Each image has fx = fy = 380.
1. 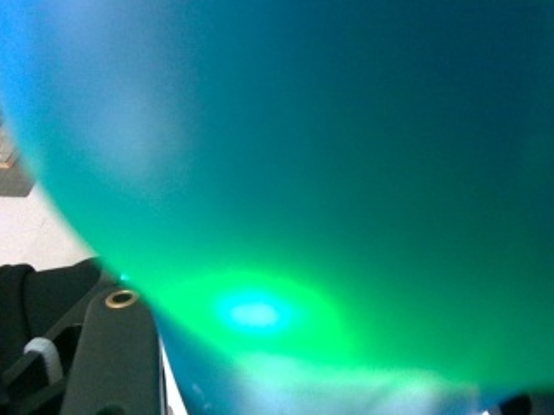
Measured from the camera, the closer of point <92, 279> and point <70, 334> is point <70, 334>.
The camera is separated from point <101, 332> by seven centimetres.
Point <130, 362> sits six centimetres from the camera.
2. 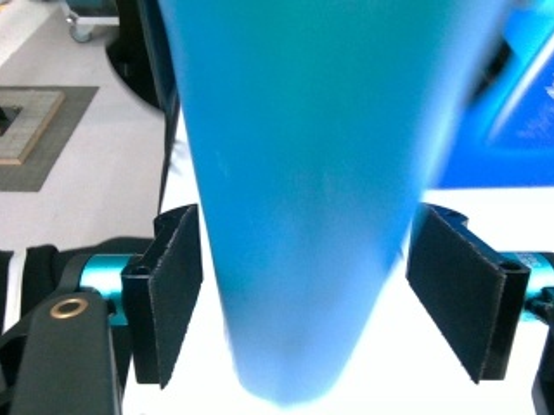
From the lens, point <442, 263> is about nine centimetres away.
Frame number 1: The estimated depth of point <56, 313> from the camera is thirty-one centimetres.
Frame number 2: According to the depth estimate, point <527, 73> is twenty-three centimetres from the camera.
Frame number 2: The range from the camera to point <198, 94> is eight centimetres.
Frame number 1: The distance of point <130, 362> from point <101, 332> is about one centimetre.
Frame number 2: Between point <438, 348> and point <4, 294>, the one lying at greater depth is point <4, 294>.
